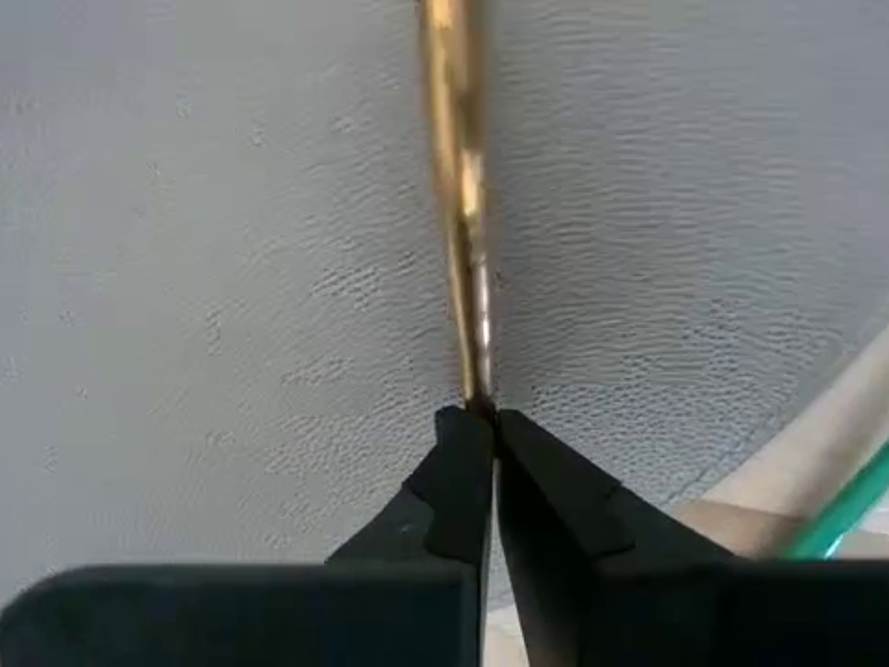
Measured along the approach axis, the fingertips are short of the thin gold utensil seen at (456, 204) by 0.01 m.
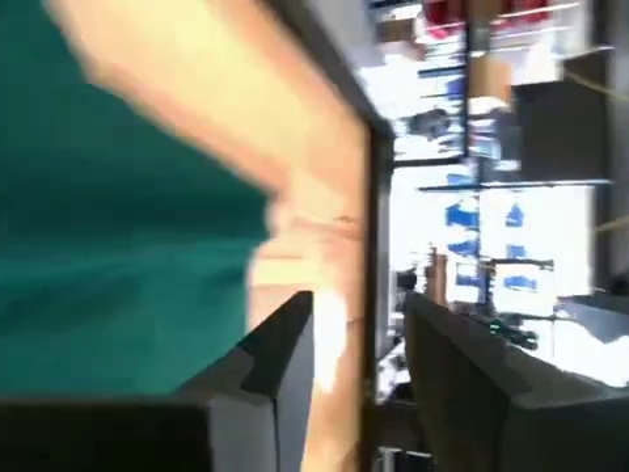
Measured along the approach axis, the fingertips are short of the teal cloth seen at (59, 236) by 0.04 m.
